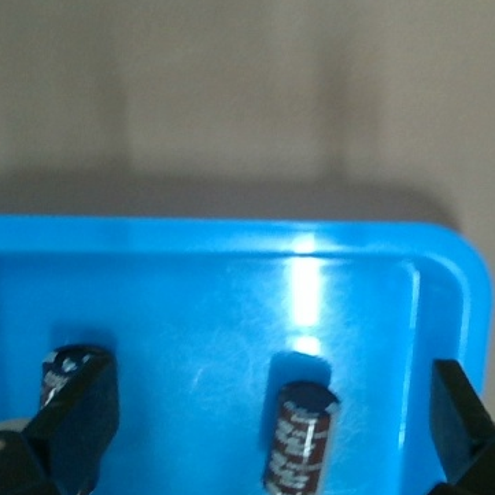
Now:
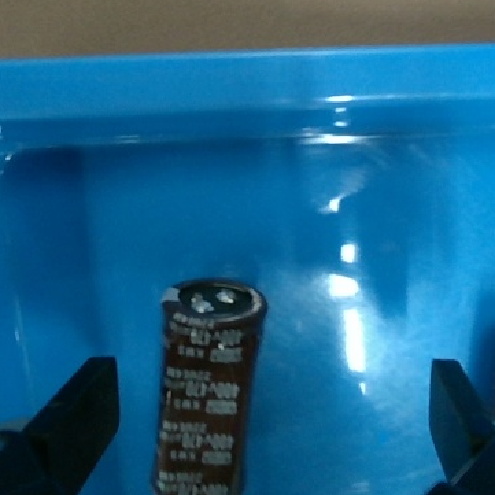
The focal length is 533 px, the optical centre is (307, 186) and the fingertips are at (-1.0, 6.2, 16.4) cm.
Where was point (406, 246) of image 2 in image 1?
[219, 331]
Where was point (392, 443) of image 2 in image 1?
[209, 464]
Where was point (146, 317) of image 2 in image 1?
[32, 371]
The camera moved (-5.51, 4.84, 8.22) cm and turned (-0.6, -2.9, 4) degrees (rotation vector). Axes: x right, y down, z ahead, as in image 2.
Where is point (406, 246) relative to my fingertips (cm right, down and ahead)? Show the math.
Same point in image 1: (219, 331)
Lens distortion: small
Corrected for the turn = (219, 331) rotated by (0.6, 2.9, -4) degrees = (257, 329)
Shift in x = 257 − 406 = -149 px
Pixels from centre = 257 − 307 = -50 px
Depth = (focal length × move right − pixels from centre × move ahead) ÷ shift = (533 × (-5.51) − (-50) × 8.22) ÷ (-149) = (-2936.83 − (-411)) ÷ (-149) = -2525.83 ÷ (-149) = 17.0 cm
Right of the camera = (x − centre x) × depth ÷ focal length = (406 − 307) × 17.0 ÷ 533 = 3.2 cm
Down from the camera = (y − centre y) × depth ÷ focal length = (246 − 186) × 17.0 ÷ 533 = 1.9 cm
From the fingertips = (right, down, depth) − fingertips = (3.2, 1.9, 17.0) − (-1.0, 6.2, 16.4) = (4.2, -4.3, 0.6) cm
Would closing now pinch that exact spot? no
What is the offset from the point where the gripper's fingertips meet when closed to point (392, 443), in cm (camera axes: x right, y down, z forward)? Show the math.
Same point in image 1: (209, 464)
Lens distortion: small
Corrected for the turn = (209, 464) rotated by (0.6, 2.9, -4) degrees = (256, 460)
Shift in x = 256 − 392 = -136 px
Pixels from centre = 256 − 307 = -51 px
Depth = (focal length × move right − pixels from centre × move ahead) ÷ shift = (533 × (-5.51) − (-51) × 8.22) ÷ (-136) = (-2936.83 − (-419.22)) ÷ (-136) = -2517.61 ÷ (-136) = 18.5 cm
Right of the camera = (x − centre x) × depth ÷ focal length = (392 − 307) × 18.5 ÷ 533 = 3.0 cm
Down from the camera = (y − centre y) × depth ÷ focal length = (443 − 186) × 18.5 ÷ 533 = 8.9 cm
From the fingertips = (right, down, depth) − fingertips = (3.0, 8.9, 18.5) − (-1.0, 6.2, 16.4) = (4.0, 2.7, 2.1) cm
Would closing now pinch that exact spot? no
